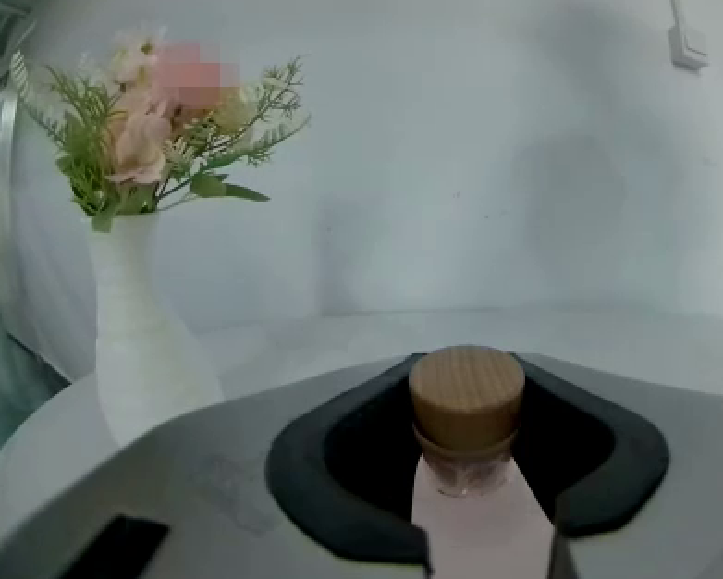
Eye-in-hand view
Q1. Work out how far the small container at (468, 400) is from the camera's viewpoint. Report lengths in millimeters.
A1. 77

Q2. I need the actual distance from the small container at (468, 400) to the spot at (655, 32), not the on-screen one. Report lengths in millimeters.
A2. 752

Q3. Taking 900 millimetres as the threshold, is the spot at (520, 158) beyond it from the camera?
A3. nope

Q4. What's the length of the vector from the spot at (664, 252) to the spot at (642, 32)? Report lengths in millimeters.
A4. 479

